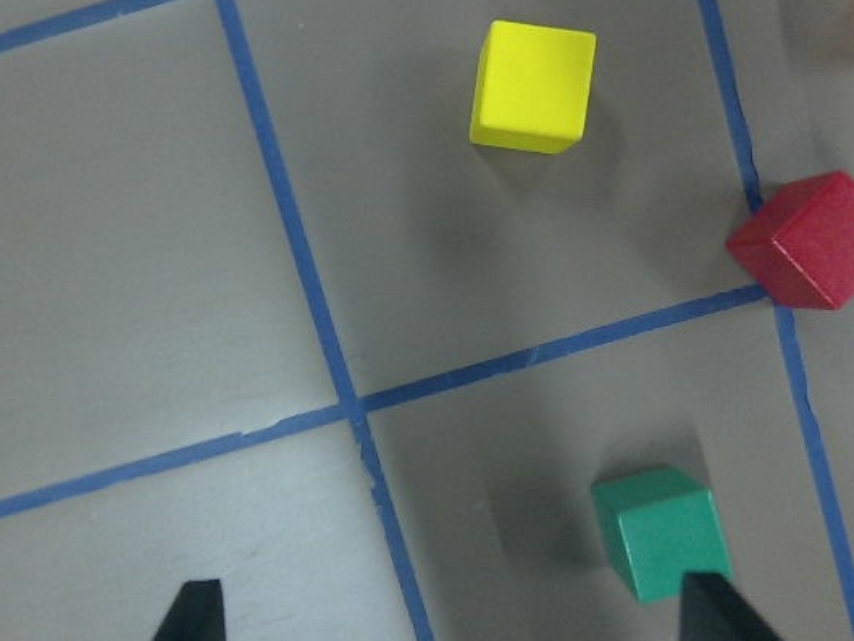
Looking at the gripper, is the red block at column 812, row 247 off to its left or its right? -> Right.
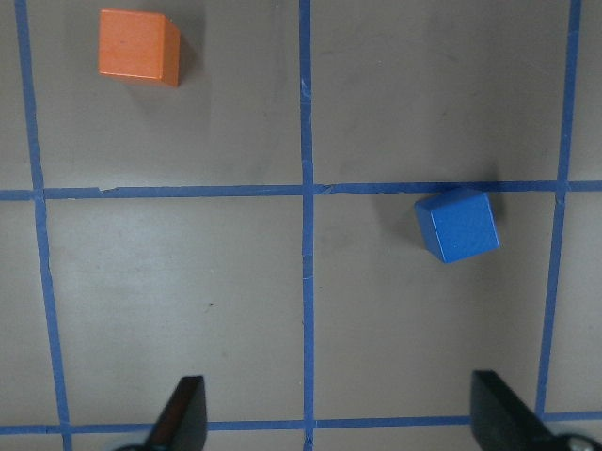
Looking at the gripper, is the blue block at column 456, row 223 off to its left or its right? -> Right.
